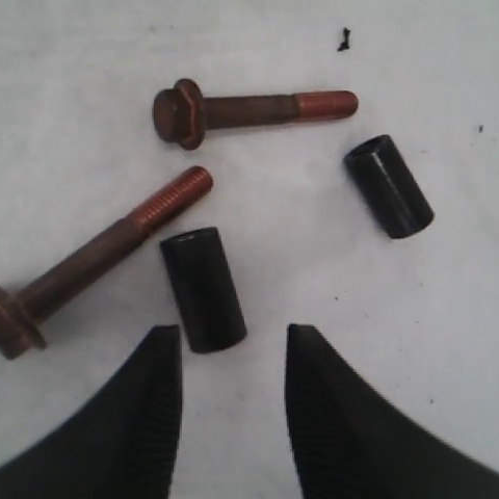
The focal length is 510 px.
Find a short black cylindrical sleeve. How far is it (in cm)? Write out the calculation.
Position in the image: (203, 290)
Endpoints: (187, 232), (221, 349)
Span in the image = sqrt((221 - 187)^2 + (349 - 232)^2) = 122 px
Physical span ≈ 3.4 cm
Depth = focal length * physical span / span in the image = 510 * 3.4 / 122 = 14.2 cm
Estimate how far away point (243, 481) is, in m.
0.16
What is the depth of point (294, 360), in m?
0.10
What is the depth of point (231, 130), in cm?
16.3
